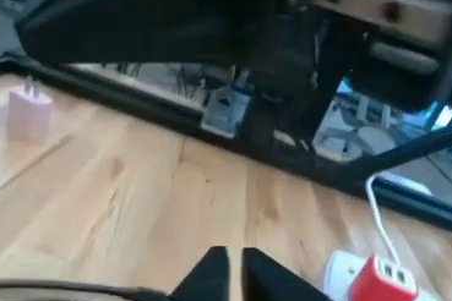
Input: How much approach distance remains between the fingertips and the red USB block seen at (382, 290)? Tell me briefly.
Output: 4.2 inches along the approach axis.
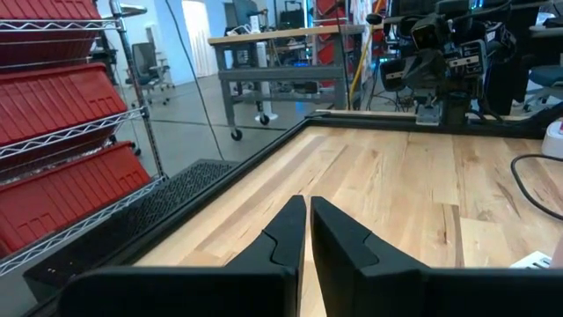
Input: How much approach distance remains between the fingertips and the white power strip seen at (537, 261)? Tell me briefly.
Output: 4.7 inches along the approach axis.
